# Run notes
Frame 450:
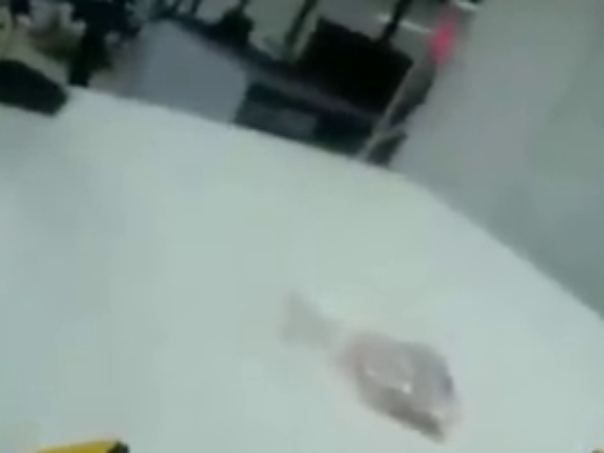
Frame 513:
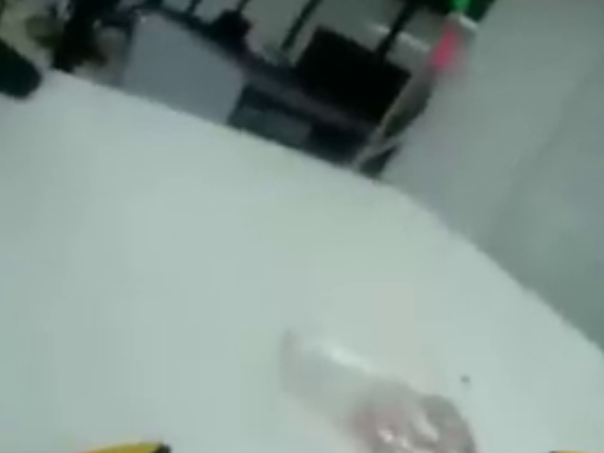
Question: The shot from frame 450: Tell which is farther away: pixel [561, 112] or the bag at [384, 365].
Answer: pixel [561, 112]

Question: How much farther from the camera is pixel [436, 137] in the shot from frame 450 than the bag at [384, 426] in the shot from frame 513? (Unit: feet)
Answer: 8.0

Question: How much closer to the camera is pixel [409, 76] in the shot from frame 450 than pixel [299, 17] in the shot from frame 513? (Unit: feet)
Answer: 3.8

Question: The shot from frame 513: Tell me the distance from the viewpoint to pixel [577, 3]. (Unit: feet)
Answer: 7.2

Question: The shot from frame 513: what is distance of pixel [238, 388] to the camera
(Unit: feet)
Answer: 0.7

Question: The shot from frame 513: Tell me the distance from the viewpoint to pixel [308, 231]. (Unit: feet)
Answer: 1.6

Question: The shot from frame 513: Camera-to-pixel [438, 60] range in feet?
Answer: 8.3

